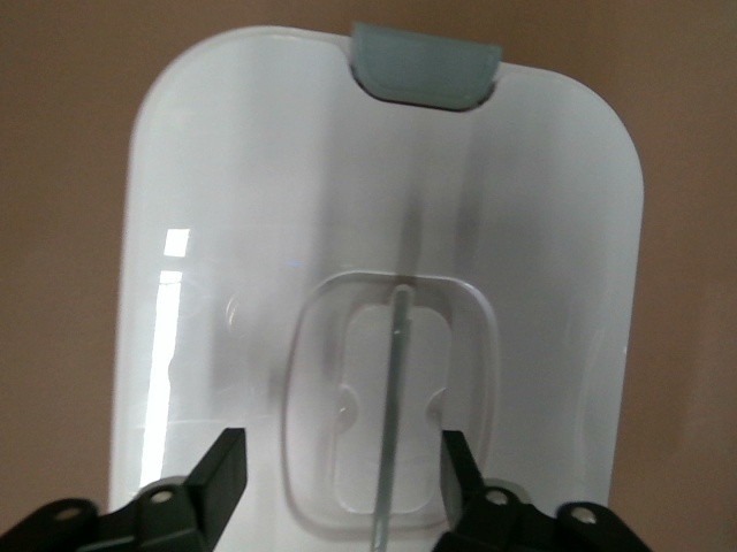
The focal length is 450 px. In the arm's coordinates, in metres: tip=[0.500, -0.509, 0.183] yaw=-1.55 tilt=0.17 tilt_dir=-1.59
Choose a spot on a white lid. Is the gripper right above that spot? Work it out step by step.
White lid: at (265, 208)
Spot straight below the gripper: (335, 410)
Offset right in the picture ≈ -0.027 m
Offset up in the picture ≈ 0.091 m
Picture right, in the arm's axes = (cos(yaw), sin(yaw)) = (cos(-1.55), sin(-1.55)) = (0.021, -1.000)
Picture up, in the arm's axes = (-sin(yaw), cos(yaw)) = (1.000, 0.021)
Move = offset right × picture right + offset up × picture up = -0.027 × (0.021, -1.000) + 0.091 × (1.000, 0.021) = (0.090, 0.029) m
Goal = tip + move = (0.500, -0.509) + (0.090, 0.029) = (0.590, -0.480) m
Distance to move = √(0.090² + 0.029²) = 0.095 m
Lined up (within 0.02 m)? 0.095 ≥ 0.02, so no
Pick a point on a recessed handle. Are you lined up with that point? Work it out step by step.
Recessed handle: at (395, 390)
Spot straight below the gripper: (335, 410)
Offset right in the picture ≈ 0.029 m
Offset up in the picture ≈ 0.007 m
Picture right, in the arm's axes = (cos(yaw), sin(yaw)) = (cos(-1.55), sin(-1.55)) = (0.021, -1.000)
Picture up, in the arm's axes = (-sin(yaw), cos(yaw)) = (1.000, 0.021)
Move = offset right × picture right + offset up × picture up = 0.029 × (0.021, -1.000) + 0.007 × (1.000, 0.021) = (0.008, -0.029) m
Goal = tip + move = (0.500, -0.509) + (0.008, -0.029) = (0.508, -0.538) m
Distance to move = √(0.008² + (-0.029)²) = 0.030 m
Lined up (within 0.02 m)? 0.030 ≥ 0.02, so no
